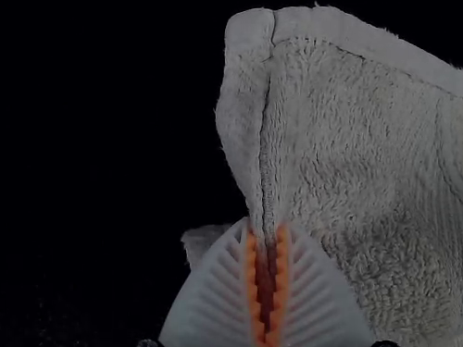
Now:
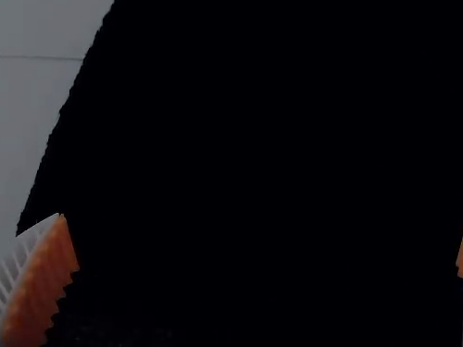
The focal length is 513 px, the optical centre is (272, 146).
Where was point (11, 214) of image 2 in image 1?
out of view
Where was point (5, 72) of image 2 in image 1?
out of view
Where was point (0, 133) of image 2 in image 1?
out of view
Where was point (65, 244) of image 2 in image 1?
on the gripper
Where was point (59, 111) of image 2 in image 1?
out of view
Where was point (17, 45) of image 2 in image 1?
out of view
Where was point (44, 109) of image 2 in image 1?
out of view
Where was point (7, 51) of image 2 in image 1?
out of view
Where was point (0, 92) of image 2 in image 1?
out of view
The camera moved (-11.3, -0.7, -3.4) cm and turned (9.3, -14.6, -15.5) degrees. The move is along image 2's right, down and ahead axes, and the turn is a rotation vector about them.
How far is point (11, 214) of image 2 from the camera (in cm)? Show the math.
In image 1: out of view, so can't triangulate
Depth by eye: about 27.2 cm
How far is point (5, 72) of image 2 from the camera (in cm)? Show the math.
In image 1: out of view, so can't triangulate
Depth by eye: about 32.8 cm
